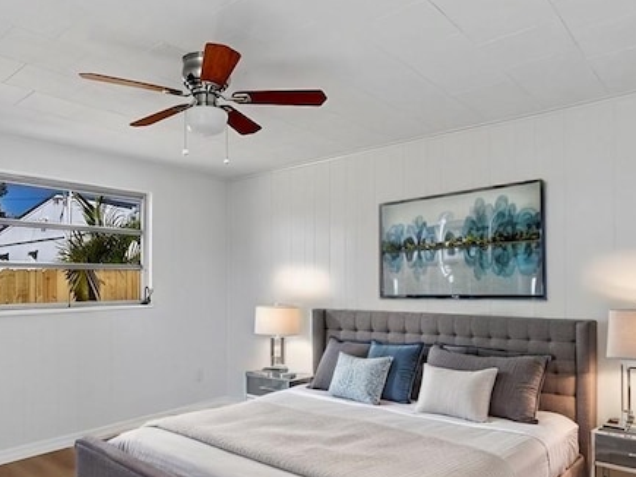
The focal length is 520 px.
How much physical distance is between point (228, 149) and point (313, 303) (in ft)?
5.46

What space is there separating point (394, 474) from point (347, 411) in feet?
3.82

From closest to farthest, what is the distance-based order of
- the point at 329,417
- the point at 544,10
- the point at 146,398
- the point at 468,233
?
1. the point at 544,10
2. the point at 329,417
3. the point at 468,233
4. the point at 146,398

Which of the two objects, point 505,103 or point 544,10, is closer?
point 544,10

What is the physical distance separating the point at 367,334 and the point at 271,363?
125 centimetres

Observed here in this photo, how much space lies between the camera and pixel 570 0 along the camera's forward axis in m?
2.41

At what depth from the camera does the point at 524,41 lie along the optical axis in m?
2.78

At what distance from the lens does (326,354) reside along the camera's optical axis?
428 centimetres

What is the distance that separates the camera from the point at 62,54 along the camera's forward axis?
2703 millimetres

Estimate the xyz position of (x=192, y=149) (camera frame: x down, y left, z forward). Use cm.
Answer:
(-78, 112, 462)

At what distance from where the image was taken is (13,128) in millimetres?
3902

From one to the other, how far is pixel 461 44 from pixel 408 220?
6.15 feet

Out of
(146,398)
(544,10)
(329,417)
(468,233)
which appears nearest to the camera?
(544,10)

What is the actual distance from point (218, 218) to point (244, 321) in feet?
3.91

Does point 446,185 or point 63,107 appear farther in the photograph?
point 446,185

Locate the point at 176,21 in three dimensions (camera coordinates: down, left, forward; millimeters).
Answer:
(-984, 651, 2402)

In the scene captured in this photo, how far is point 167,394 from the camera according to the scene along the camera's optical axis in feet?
16.8

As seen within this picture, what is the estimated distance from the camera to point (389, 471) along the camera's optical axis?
2240 millimetres

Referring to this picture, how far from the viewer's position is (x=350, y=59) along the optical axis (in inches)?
114

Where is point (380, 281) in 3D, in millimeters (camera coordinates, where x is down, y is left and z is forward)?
(383, -535, 4593)

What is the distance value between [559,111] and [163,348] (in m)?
3.99

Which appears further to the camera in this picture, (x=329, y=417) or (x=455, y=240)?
(x=455, y=240)

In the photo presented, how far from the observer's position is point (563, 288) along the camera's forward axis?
372cm
